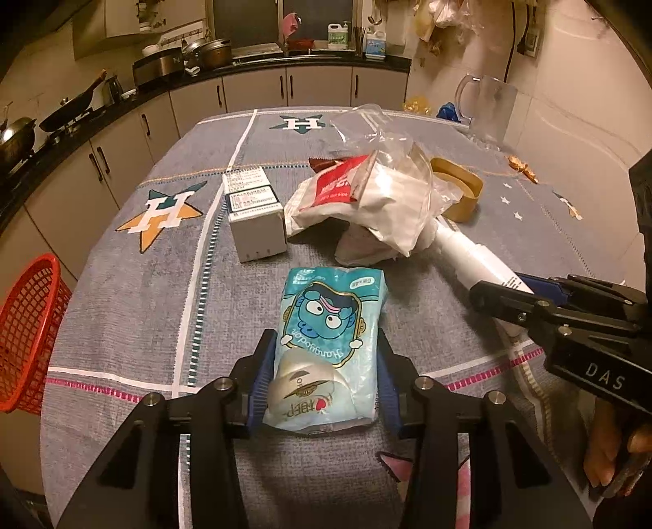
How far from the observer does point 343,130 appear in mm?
352

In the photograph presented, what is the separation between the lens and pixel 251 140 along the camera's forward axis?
31.7 centimetres

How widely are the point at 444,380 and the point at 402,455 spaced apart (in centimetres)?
4.9

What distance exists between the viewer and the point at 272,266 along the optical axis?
168 mm

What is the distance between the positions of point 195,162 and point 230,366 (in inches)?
10.82

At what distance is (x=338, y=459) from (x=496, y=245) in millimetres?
218

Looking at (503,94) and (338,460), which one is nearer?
(338,460)

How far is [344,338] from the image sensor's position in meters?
0.107

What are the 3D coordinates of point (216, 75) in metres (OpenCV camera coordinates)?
(-0.615, -1.116, 1.006)

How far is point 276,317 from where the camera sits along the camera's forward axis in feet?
0.474

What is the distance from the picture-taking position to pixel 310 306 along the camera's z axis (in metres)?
0.117

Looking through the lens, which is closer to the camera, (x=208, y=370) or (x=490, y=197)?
(x=208, y=370)

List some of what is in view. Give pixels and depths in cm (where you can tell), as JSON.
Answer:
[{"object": "white box", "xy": [255, 212], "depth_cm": 14.9}, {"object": "bottle", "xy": [469, 256], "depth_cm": 14.0}, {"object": "red wrapper", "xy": [366, 203], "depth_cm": 13.5}, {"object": "red mesh basket", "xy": [29, 330]}, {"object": "clear jug", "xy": [485, 109]}, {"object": "light-blue tissue pack", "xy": [326, 349], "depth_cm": 10.3}]

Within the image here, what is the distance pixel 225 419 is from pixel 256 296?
0.094 metres

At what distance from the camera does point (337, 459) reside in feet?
0.308

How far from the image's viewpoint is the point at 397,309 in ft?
0.499

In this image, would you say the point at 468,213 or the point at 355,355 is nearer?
the point at 355,355

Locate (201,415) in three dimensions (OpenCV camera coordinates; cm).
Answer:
(-3.7, 4.4, 6.0)
